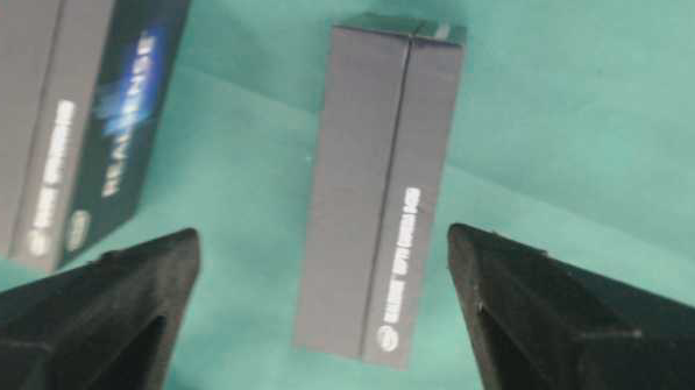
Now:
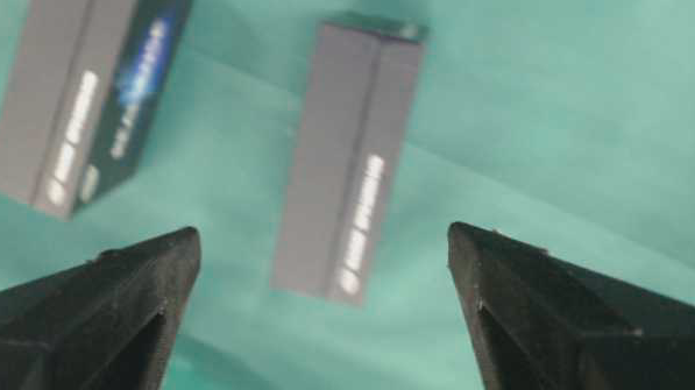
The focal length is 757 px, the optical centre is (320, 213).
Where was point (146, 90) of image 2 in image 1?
[138, 117]
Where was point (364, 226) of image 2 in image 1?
[403, 271]
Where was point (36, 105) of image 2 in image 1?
[5, 143]
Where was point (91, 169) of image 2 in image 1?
[78, 214]
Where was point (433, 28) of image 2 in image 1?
[473, 28]
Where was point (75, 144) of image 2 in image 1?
[55, 187]
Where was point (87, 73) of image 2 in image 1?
[62, 103]
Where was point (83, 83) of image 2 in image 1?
[58, 114]
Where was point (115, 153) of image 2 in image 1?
[107, 192]
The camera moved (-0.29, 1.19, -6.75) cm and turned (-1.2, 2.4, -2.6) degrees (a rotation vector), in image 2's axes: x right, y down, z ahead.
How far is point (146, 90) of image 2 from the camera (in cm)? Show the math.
Match in image 1: (138, 117)
Lens distortion: small
Corrected for the turn = (138, 117) rotated by (1.2, -2.4, 2.6) degrees = (108, 91)
Disparity in x = 108 − 146 = -38 px
Pixels from centre = 108 − 320 = -212 px
Depth = (focal length × move right − pixels from centre × move ahead) ÷ disparity = (757 × (-0.29) − (-212) × (-6.75)) ÷ (-38) = (-219.53 − 1431) ÷ (-38) = -1650.53 ÷ (-38) = 43.4 cm
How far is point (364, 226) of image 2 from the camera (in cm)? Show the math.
Match in image 1: (403, 271)
Lens distortion: small
Corrected for the turn = (403, 271) rotated by (1.2, -2.4, 2.6) degrees = (369, 258)
Disparity in y = 258 − 226 = 32 px
Pixels from centre = 258 − 213 = 45 px
Depth = (focal length × move down − pixels from centre × move ahead) ÷ disparity = (757 × 1.19 − 45 × (-6.75)) ÷ 32 = (900.83 − (-303.75)) ÷ 32 = 1204.58 ÷ 32 = 37.6 cm
